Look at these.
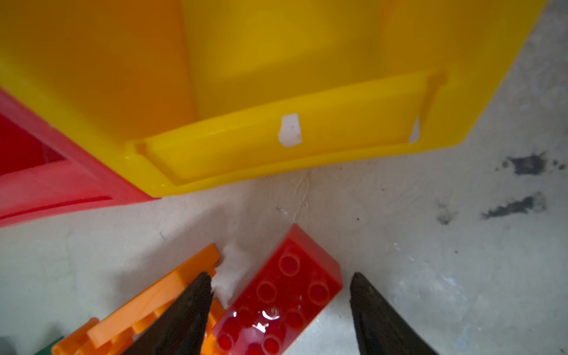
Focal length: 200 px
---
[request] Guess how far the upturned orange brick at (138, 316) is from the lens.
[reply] Roughly 99 mm.
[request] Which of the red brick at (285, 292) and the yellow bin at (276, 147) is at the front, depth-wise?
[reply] The yellow bin.
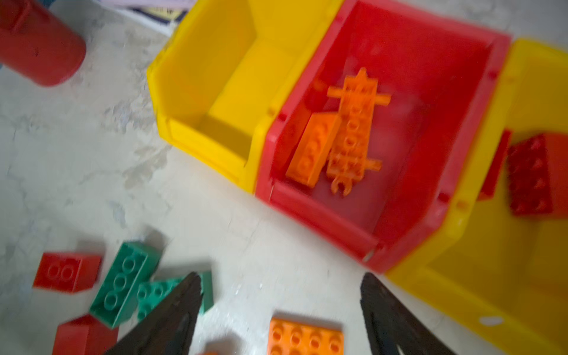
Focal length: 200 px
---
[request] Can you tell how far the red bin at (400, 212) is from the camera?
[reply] Roughly 154 mm.
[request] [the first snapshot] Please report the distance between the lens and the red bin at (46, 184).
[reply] Roughly 86 mm.
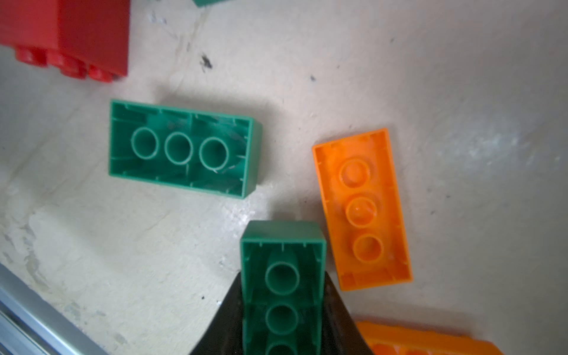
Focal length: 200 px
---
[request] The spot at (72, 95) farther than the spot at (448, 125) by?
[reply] Roughly 23 mm.
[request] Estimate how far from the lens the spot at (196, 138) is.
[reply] Roughly 89 mm.
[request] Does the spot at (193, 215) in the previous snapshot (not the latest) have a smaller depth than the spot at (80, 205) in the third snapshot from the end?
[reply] No.
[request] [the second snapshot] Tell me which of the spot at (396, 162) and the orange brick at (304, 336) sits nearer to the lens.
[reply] The orange brick at (304, 336).
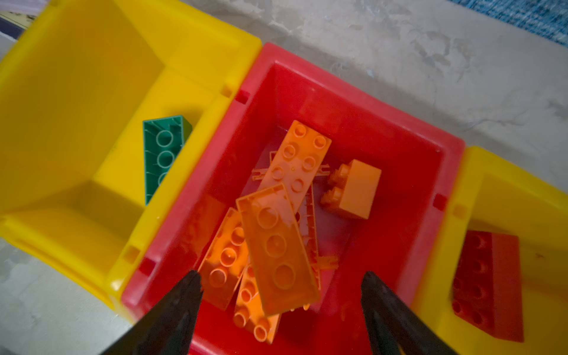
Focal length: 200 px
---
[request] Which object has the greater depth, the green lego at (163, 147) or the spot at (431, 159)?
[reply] The green lego at (163, 147).
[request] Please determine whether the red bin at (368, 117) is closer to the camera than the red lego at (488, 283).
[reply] Yes.
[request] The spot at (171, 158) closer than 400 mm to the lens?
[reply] Yes.
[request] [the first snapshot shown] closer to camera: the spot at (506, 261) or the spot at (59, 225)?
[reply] The spot at (506, 261).
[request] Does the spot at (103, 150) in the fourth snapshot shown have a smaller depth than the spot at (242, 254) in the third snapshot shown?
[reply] No.
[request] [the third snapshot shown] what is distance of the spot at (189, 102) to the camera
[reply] Roughly 106 mm.
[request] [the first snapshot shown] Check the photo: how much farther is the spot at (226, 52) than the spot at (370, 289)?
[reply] Roughly 25 mm.
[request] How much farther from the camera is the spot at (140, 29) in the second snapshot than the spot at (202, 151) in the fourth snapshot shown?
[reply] 191 mm.
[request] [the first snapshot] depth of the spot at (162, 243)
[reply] Roughly 126 mm.
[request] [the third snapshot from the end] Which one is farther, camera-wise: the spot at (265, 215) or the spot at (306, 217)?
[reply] The spot at (265, 215).
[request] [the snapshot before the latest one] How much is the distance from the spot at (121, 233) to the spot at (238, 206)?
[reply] Roughly 76 mm.
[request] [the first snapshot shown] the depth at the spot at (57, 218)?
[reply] Roughly 143 mm.
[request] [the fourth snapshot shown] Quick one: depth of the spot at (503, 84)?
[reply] Roughly 196 mm.
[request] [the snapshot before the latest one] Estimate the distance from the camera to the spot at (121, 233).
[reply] Roughly 120 mm.
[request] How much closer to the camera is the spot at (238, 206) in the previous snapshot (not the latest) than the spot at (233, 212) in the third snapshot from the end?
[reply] 104 mm.
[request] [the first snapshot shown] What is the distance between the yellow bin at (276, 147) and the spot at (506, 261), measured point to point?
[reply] Roughly 114 mm.
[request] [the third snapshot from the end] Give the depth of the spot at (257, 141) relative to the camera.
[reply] Roughly 147 mm.
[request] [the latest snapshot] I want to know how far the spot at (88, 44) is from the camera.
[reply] Roughly 131 mm.
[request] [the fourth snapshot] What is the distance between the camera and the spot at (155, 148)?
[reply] Roughly 160 mm.
